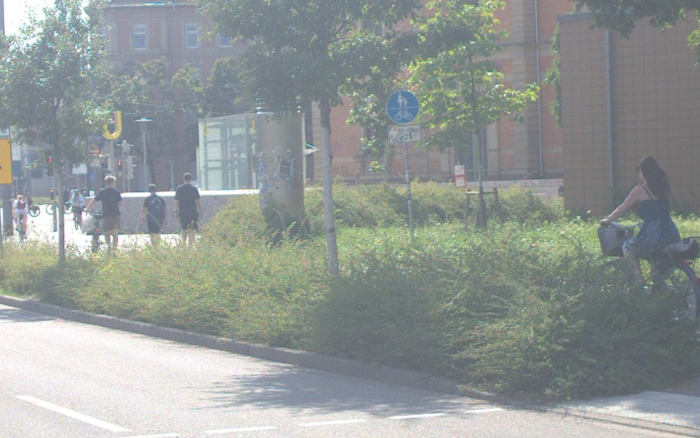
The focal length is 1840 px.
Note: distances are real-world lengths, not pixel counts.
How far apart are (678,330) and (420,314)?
237 cm

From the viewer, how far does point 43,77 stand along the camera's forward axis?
28.0 m

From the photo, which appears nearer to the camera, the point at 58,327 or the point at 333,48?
the point at 333,48

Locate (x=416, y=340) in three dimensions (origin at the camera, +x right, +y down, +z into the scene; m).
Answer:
(0.55, 1.01, 15.45)

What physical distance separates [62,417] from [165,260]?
1057 cm

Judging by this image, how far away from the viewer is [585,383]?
13.5 m

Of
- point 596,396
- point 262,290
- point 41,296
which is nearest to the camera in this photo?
point 596,396

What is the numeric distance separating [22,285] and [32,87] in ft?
14.5

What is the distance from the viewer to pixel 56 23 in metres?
29.5

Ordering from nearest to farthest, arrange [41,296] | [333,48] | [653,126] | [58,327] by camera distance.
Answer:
[333,48], [58,327], [41,296], [653,126]

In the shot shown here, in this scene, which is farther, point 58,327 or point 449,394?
point 58,327

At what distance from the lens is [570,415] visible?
43.3ft

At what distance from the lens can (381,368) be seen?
1590 centimetres

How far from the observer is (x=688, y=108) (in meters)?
39.5

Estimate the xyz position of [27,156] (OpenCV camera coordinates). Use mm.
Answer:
(-6266, -1207, 35598)

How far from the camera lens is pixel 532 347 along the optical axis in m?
13.8

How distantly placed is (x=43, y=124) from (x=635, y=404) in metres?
17.6

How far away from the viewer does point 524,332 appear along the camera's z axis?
1404cm

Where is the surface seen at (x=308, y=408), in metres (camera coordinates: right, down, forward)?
(-0.31, 1.43, 14.02)

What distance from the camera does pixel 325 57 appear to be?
18.4 meters

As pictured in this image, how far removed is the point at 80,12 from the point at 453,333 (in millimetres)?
16369

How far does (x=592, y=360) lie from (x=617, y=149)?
27627 millimetres

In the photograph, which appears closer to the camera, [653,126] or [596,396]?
[596,396]
